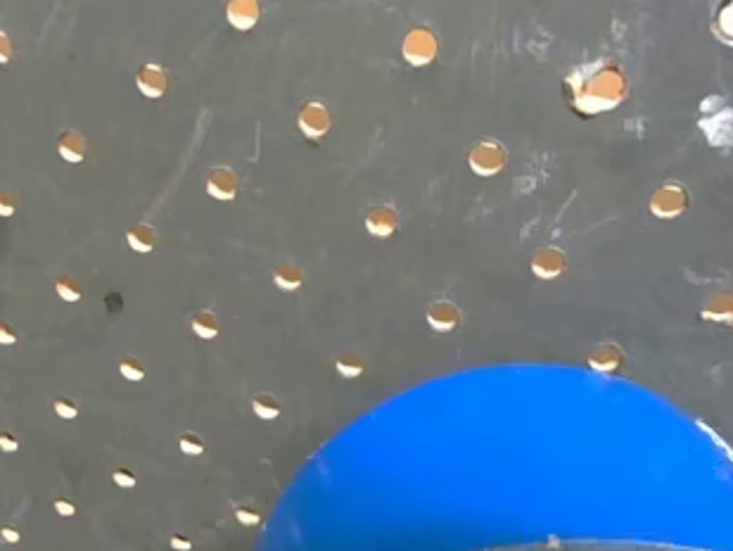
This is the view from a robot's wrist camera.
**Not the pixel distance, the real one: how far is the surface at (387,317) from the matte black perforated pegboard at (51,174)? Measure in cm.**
~6.3 cm

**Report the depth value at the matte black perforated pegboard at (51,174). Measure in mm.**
~132 mm

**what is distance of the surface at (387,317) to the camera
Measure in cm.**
~13.1 cm

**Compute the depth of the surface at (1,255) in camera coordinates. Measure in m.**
~0.140 m

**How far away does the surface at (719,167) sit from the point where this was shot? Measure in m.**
~0.115 m

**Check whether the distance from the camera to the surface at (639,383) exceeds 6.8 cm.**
yes

